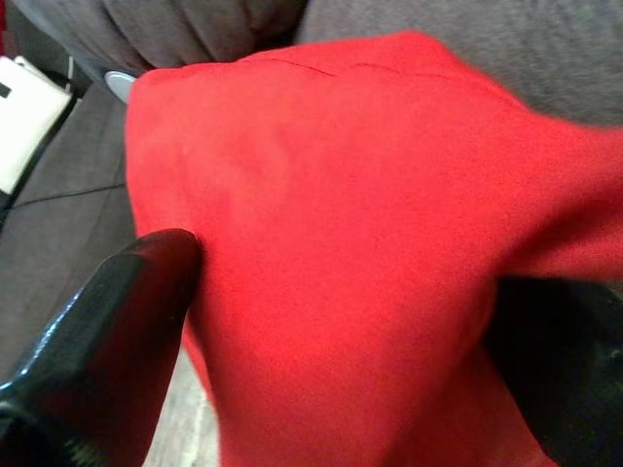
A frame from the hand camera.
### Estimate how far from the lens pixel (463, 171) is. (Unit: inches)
Roughly 2.4 in

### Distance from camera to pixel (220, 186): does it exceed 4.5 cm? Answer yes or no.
Yes

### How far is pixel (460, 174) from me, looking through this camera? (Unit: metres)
Roughly 0.061 m

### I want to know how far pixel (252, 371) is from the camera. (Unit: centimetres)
Roughly 7.3 cm

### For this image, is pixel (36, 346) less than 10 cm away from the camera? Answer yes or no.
Yes

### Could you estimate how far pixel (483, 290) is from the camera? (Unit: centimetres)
Roughly 5.9 cm

